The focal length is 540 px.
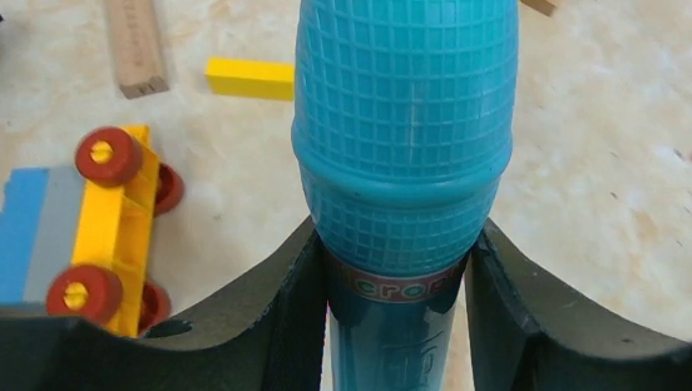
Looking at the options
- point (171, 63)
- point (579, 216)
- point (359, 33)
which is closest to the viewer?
point (359, 33)

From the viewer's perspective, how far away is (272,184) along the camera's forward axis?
31.7 centimetres

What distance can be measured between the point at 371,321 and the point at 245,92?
9.11 inches

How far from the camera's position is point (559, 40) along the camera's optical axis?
0.35m

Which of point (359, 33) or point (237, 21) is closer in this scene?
point (359, 33)

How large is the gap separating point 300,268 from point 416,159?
0.03 meters

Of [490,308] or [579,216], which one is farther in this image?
[579,216]

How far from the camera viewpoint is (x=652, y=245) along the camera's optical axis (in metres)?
0.31

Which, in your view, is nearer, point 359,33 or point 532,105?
point 359,33

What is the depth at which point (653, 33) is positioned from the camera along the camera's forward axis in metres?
0.35

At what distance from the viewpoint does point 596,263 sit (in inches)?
11.96

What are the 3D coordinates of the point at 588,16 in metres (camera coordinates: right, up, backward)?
(0.170, 0.125, -0.356)

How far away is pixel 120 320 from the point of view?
0.865ft

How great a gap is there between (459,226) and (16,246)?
233mm

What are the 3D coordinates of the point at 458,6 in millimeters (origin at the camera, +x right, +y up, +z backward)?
(17, 29, -79)

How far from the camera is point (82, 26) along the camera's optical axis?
347mm

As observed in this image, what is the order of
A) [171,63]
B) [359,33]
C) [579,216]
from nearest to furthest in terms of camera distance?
[359,33], [579,216], [171,63]

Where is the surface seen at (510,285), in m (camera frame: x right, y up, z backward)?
(0.028, -0.015, -0.092)

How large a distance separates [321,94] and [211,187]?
0.23 m

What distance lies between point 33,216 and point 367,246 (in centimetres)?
21.7

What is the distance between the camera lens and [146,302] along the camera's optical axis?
284 millimetres

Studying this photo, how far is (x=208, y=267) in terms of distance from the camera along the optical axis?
0.991 ft

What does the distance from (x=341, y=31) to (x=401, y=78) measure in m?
0.01
